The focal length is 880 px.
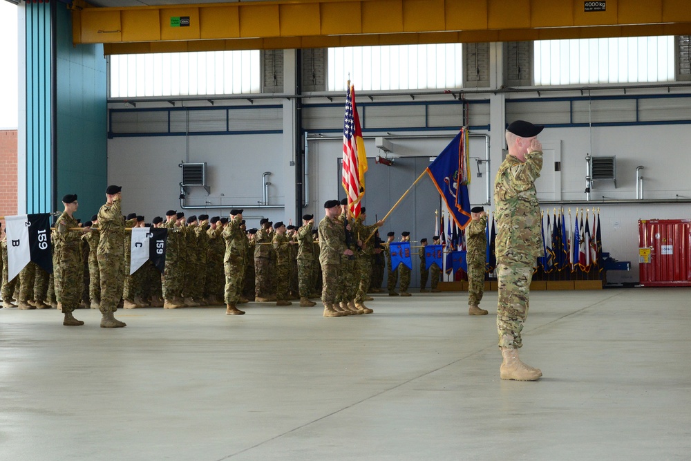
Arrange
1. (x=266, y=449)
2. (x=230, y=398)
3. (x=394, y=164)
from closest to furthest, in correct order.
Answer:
(x=266, y=449), (x=230, y=398), (x=394, y=164)

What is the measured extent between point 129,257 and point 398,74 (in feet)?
46.8

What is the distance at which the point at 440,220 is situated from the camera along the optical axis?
27016 millimetres

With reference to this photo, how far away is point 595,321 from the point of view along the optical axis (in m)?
12.6

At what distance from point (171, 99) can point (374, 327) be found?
61.5 ft

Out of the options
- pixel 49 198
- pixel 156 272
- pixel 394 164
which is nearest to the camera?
pixel 156 272

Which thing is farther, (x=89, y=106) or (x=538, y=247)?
(x=89, y=106)

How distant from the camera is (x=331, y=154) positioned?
28.6 metres

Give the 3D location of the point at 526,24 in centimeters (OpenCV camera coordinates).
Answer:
(434, -495, 2109)

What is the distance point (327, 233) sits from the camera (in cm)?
1380

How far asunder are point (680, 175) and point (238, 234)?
55.7ft

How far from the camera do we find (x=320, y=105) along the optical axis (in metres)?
28.5

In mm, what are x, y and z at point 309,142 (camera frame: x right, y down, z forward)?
(-1161, -2863, 28656)

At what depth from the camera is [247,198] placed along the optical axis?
28.4m

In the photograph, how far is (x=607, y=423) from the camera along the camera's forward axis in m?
4.52

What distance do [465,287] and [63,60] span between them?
1331 centimetres

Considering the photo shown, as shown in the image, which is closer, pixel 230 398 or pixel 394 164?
pixel 230 398

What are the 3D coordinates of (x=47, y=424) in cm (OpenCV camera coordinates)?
(-158, 103, 466)

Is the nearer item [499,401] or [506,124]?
[499,401]

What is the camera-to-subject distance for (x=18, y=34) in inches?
935

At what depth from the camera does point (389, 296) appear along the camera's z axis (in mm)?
23469

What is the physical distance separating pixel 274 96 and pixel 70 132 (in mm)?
6440

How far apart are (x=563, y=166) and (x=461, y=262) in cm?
465
